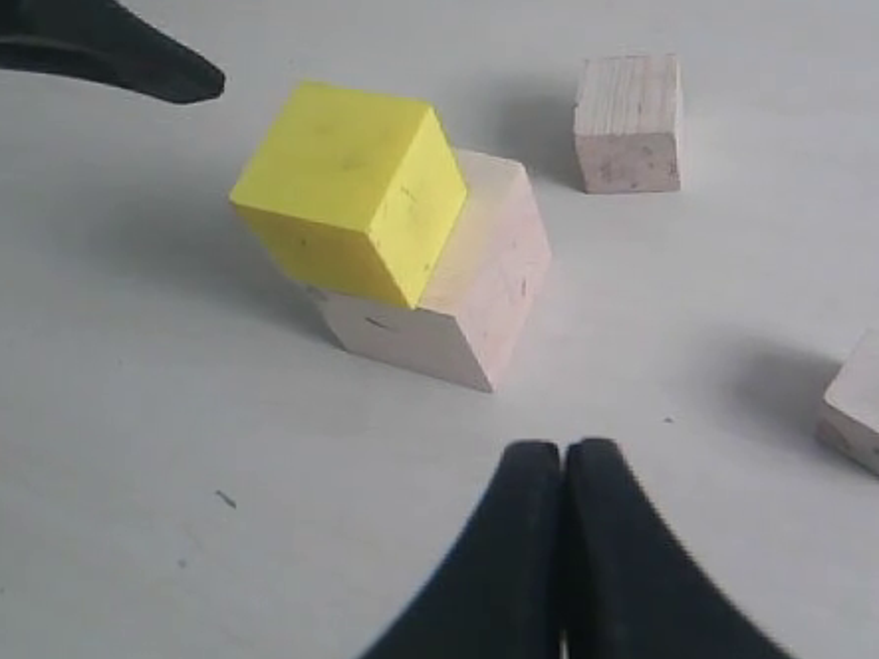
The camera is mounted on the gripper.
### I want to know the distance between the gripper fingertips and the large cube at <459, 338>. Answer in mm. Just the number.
295

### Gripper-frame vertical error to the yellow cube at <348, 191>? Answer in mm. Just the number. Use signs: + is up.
-35

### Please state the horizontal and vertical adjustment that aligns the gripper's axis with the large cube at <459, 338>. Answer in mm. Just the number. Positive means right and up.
-37, -109

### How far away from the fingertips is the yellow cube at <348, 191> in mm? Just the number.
256

